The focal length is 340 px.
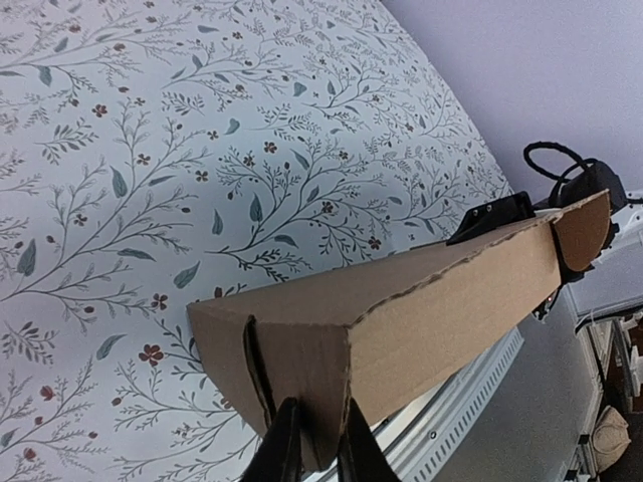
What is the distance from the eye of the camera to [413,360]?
0.463 feet

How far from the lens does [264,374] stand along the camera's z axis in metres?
0.117

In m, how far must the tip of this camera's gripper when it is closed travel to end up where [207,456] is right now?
0.218

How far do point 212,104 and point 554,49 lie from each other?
697 millimetres

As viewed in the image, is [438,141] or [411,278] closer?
[411,278]

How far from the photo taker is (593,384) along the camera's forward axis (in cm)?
65.1

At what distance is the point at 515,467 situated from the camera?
0.409 metres

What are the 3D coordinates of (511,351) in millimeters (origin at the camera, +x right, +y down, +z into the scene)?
(322, 193, 486)

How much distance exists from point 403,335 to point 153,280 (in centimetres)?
22.3

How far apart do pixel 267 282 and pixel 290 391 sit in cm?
22.9

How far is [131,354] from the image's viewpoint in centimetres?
24.0

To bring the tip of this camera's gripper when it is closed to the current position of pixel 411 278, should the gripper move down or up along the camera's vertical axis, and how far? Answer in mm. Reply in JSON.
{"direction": "up", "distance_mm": 33}

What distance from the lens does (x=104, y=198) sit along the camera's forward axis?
271 millimetres

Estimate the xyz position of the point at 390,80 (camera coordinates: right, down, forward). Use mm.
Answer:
(132, -286, 579)

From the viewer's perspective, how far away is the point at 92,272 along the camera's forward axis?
0.245 metres

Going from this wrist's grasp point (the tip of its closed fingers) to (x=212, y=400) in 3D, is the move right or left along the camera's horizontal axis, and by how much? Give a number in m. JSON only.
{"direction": "left", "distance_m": 0.090}

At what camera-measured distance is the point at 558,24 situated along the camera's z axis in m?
0.508

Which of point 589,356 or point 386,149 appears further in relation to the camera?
point 589,356

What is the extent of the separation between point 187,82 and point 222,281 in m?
0.239

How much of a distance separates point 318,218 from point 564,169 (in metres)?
0.619

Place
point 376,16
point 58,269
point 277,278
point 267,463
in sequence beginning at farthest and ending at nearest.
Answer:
point 376,16
point 277,278
point 58,269
point 267,463

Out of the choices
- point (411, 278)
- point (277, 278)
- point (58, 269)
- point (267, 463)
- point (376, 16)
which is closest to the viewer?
point (267, 463)

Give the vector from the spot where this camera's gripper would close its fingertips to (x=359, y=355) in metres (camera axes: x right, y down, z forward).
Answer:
(0.015, -0.007, 0.032)

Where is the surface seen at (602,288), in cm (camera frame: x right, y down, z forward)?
(69.2, 12.9, 63.1)

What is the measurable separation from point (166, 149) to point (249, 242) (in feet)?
0.426

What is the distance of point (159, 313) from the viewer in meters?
0.264

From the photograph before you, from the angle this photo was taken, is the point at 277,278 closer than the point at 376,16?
Yes
